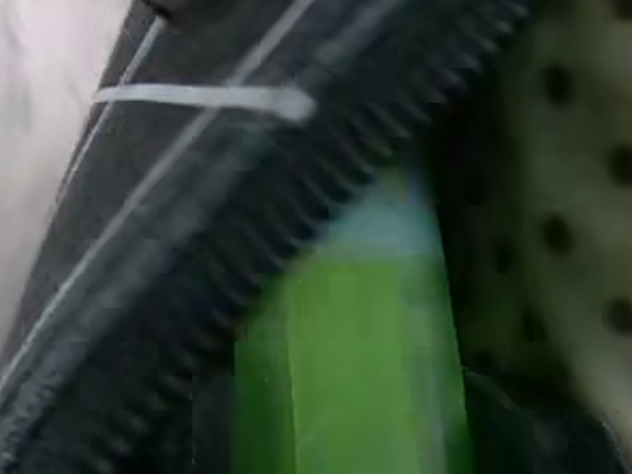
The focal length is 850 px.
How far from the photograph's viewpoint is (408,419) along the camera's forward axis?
0.085m

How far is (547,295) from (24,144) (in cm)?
12.2

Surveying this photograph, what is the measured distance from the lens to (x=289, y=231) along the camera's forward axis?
0.063m

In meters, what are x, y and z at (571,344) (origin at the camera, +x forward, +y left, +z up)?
(0.089, -0.026, -0.011)

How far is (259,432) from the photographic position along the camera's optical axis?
0.272 ft

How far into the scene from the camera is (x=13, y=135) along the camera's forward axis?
0.173m

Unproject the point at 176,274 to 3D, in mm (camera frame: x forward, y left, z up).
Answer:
(62, 10, -3)

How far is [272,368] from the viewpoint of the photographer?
85 millimetres

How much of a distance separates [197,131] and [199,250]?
1.2 cm

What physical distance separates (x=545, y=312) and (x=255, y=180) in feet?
0.140

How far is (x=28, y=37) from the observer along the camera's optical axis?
0.176 meters

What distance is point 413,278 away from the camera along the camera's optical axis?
9.0cm

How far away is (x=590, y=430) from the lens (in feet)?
0.263

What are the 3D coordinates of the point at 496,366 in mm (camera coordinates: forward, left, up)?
(92, -19, -14)

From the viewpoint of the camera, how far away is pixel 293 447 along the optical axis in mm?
83

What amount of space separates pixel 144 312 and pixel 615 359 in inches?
1.95

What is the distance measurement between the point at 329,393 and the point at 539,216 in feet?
0.096

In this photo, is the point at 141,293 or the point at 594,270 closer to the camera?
the point at 141,293

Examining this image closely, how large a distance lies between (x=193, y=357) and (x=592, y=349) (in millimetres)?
45

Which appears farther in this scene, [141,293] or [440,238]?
[440,238]
